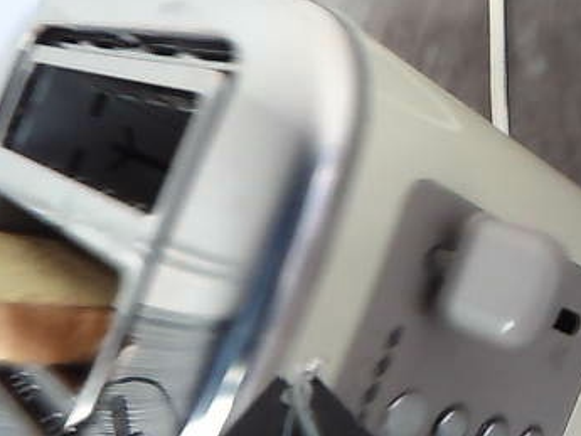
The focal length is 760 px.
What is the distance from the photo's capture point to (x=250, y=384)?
0.17 m

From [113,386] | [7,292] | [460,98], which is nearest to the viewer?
[113,386]

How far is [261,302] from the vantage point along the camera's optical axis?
0.549ft

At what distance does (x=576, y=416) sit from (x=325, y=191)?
0.14 meters

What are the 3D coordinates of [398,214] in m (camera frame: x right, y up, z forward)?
(0.026, 0.001, 0.180)

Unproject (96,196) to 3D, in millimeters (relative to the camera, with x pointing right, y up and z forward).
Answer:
(-59, 7, 234)

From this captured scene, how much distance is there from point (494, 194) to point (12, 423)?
6.16 inches

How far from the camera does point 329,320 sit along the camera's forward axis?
173 millimetres

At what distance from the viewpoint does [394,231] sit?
0.18 m

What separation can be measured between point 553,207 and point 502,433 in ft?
0.23

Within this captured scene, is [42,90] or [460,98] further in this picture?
[460,98]

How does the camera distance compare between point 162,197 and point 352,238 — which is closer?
point 352,238

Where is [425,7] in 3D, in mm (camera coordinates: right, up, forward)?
(74, 116, 422)

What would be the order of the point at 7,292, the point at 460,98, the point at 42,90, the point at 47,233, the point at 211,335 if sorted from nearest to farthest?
the point at 211,335 → the point at 7,292 → the point at 47,233 → the point at 42,90 → the point at 460,98

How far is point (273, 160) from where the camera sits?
0.584 feet

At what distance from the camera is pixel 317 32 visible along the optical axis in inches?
7.29

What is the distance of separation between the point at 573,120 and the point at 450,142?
0.16 meters

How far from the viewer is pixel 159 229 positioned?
20.2 cm

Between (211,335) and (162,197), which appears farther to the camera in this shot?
(162,197)

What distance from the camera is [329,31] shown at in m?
0.18

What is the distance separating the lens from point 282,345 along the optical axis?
0.549 feet

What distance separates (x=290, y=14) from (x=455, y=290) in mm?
81

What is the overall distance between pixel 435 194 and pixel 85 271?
12.9 centimetres
